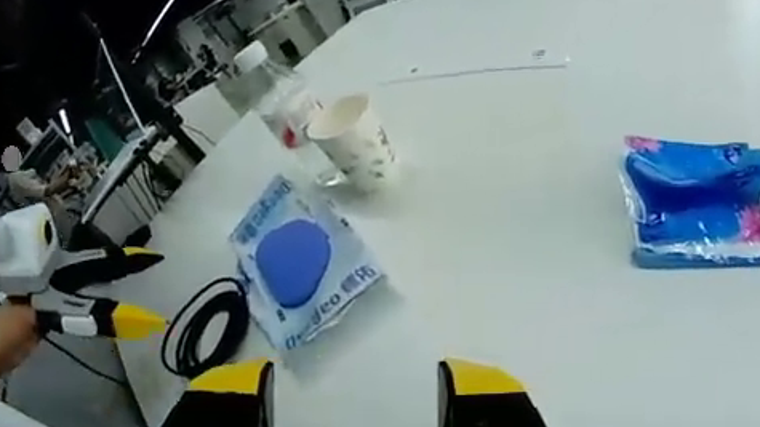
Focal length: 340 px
A gripper closing on the paper cup needs an opening of about 56 mm.
The physical length of the paper cup comes to roughly 97 mm.
The camera sees the paper cup at a depth of 276 mm.
The light-blue pouch at column 304, row 263 is at a depth of 299 mm.
